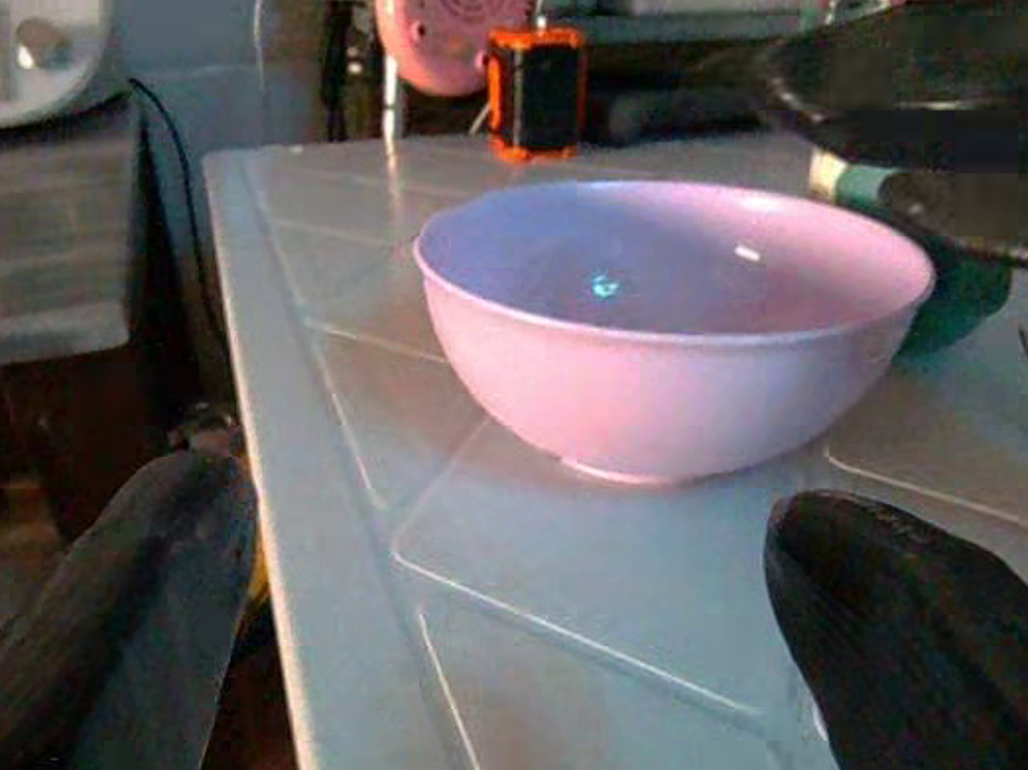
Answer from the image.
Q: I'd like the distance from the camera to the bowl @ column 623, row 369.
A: around 18.6 centimeters
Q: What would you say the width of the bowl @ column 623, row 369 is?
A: around 12.1 centimeters
